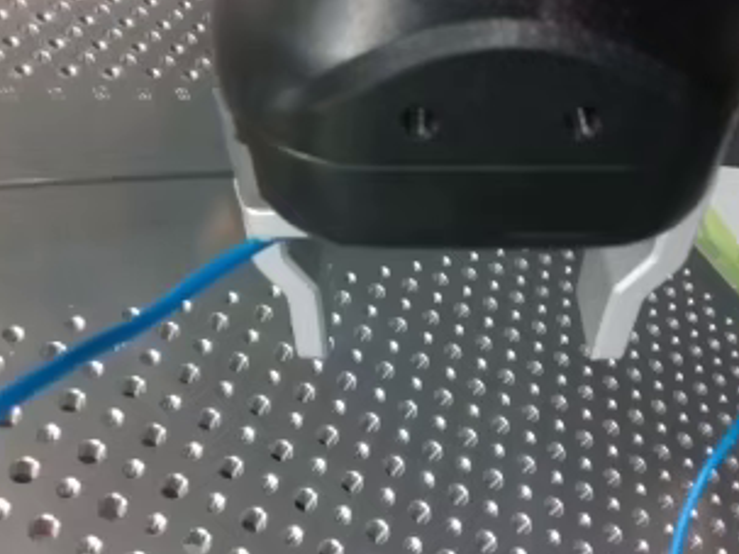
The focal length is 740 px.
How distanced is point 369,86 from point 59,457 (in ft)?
0.664

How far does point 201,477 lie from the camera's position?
24.9cm

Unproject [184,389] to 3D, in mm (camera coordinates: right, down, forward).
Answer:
(-66, 40, 268)

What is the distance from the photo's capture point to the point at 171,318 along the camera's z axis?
11.29 inches

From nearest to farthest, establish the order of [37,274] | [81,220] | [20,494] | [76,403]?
[20,494]
[76,403]
[37,274]
[81,220]

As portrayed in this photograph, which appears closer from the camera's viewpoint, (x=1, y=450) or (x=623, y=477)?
(x=1, y=450)

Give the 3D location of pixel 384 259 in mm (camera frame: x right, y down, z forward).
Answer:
(7, -8, 357)

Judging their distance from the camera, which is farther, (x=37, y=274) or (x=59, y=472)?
(x=37, y=274)

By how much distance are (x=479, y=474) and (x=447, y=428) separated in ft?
0.075

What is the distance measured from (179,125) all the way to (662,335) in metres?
0.279

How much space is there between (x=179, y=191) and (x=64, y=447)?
13.2cm

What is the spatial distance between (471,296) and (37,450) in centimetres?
20.7

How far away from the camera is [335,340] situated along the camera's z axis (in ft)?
1.022

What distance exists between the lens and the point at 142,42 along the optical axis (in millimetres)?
393

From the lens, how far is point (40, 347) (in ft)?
0.845

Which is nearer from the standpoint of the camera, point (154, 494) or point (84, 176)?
point (154, 494)

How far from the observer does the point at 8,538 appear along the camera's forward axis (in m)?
0.215

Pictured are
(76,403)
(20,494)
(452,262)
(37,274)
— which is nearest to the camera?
(20,494)

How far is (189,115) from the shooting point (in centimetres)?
36.9

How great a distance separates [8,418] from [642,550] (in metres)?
0.248

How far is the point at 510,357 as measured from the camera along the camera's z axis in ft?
1.155

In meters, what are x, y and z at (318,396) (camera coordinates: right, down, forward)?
(-0.020, 0.047, 0.289)

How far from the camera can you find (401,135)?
0.080 metres
